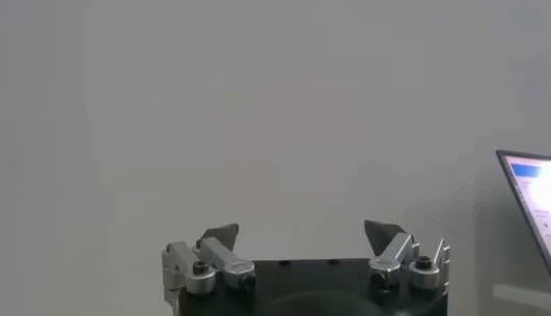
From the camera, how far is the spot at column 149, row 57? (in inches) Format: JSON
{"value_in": 22.1}
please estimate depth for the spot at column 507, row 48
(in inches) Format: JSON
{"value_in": 27.6}
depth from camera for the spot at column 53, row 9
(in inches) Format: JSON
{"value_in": 21.0}
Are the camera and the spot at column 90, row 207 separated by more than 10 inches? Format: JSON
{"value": true}
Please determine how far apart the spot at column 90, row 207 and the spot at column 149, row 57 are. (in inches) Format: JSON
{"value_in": 9.9}
